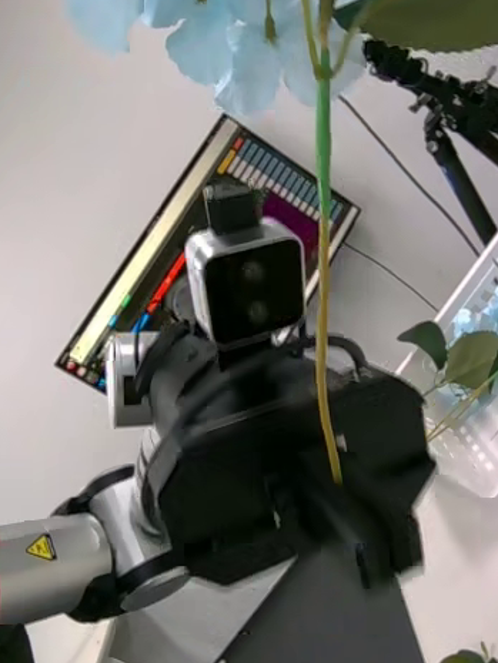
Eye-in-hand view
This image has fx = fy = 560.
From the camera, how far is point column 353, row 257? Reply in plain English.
The depth is 2.30 m.
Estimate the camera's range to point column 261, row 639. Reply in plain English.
Roughly 2.74 m.
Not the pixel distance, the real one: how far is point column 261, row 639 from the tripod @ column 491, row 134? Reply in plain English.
I'd say 2.58 m.
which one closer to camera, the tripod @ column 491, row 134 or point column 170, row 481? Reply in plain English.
It's point column 170, row 481.
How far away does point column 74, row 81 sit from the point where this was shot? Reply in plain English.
I'd say 2.13 m.
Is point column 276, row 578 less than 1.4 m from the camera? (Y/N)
N
